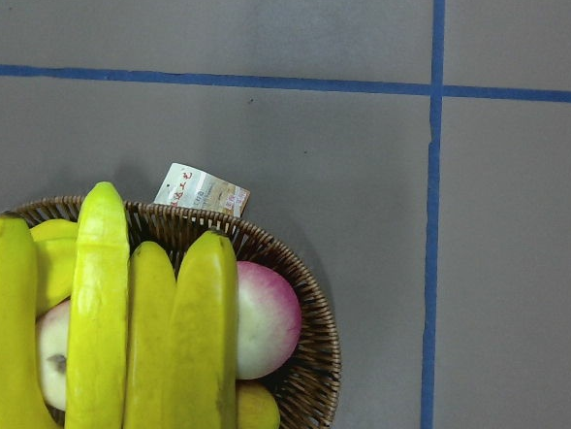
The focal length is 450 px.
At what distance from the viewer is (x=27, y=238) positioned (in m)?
0.293

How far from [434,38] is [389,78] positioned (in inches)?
2.11

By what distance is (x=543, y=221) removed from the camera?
373 millimetres

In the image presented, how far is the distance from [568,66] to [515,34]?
5.3 centimetres

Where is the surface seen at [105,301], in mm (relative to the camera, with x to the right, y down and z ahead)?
(-110, 53, 274)

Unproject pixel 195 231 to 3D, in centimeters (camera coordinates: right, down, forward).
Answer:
(-7.0, 1.3, 35.1)

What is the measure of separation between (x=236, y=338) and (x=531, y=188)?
275 millimetres

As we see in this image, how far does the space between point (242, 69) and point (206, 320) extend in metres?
0.229

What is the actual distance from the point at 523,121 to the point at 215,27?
278 millimetres

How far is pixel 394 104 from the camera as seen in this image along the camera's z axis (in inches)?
15.13

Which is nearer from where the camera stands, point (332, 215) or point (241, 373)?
point (241, 373)

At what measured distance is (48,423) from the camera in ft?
0.940

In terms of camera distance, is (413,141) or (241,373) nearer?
(241,373)

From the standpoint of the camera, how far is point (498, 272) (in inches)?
14.60

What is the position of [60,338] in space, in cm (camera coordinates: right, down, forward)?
(-14.9, 8.2, 29.9)

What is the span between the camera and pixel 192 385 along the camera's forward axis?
0.832 ft

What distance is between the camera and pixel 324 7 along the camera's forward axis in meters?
0.393

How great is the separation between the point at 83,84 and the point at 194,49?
0.333ft

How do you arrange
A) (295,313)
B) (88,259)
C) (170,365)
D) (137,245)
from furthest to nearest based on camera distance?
(137,245) > (295,313) > (88,259) > (170,365)

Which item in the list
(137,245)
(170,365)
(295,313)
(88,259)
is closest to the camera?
(170,365)

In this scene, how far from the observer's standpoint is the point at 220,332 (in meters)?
0.259

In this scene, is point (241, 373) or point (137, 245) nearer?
point (241, 373)

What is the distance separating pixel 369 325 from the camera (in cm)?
37.0
